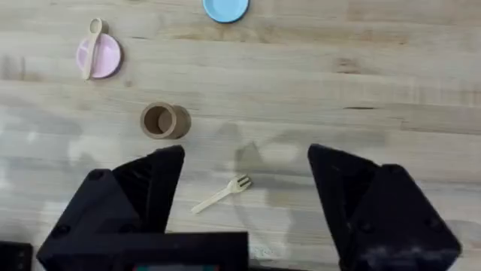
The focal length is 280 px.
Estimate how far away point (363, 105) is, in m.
0.47
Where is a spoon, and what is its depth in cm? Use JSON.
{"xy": [95, 23], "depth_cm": 49.5}
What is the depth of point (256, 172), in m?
0.47
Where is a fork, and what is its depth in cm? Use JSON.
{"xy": [241, 181], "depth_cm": 46.5}
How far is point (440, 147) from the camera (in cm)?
45.5
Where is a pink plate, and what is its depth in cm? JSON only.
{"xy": [107, 56], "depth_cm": 48.9}
